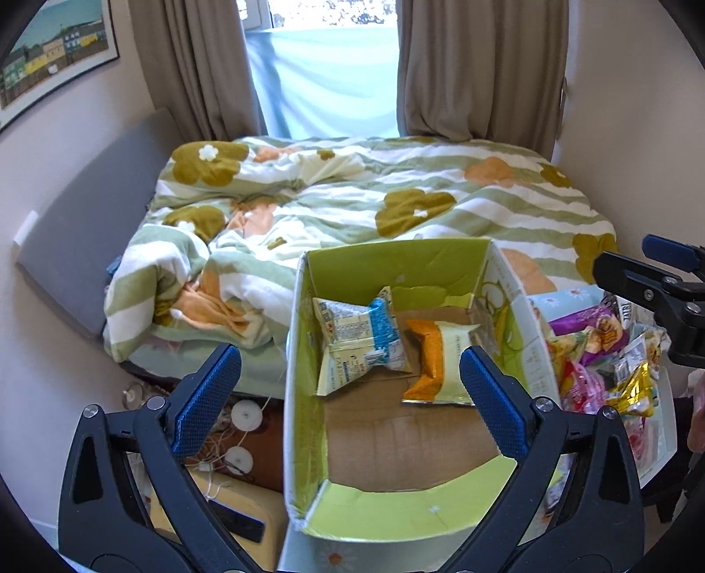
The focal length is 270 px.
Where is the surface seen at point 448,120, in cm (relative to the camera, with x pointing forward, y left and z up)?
(107.3, -45.5, 70.1)

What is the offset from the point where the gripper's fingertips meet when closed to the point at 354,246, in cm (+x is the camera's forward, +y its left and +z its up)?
(19.9, -0.4, 6.4)

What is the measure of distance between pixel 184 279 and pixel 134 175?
2.335ft

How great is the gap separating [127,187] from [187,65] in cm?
64.2

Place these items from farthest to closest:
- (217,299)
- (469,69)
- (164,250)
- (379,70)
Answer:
1. (379,70)
2. (469,69)
3. (217,299)
4. (164,250)

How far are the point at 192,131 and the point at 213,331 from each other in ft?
3.821

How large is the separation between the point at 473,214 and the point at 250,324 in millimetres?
685

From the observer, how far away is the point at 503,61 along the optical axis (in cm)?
85.8

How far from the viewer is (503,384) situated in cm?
7.7

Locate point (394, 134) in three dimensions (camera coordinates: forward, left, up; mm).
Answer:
(1370, -243, 759)

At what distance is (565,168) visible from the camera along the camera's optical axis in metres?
1.082

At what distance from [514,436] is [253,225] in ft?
2.955

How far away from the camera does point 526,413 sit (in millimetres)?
61

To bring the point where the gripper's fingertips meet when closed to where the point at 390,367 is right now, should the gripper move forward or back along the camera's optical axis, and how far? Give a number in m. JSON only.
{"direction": "forward", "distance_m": 0.184}

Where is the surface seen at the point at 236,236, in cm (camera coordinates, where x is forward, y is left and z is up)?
(76.3, 34.5, 10.2)

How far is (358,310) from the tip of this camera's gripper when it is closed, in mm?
176

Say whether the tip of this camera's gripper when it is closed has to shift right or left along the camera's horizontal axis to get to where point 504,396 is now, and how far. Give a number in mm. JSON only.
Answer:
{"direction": "right", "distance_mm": 51}

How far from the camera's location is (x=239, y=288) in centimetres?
55.1

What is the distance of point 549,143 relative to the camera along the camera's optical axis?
1.135m

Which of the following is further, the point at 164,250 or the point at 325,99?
the point at 325,99

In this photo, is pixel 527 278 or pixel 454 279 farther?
pixel 527 278

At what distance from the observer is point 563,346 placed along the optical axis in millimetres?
267

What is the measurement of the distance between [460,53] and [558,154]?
32.48 inches

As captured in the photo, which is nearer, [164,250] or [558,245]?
[164,250]

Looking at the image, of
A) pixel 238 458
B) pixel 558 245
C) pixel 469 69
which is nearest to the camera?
pixel 558 245

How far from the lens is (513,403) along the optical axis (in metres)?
0.067

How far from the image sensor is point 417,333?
1.088ft
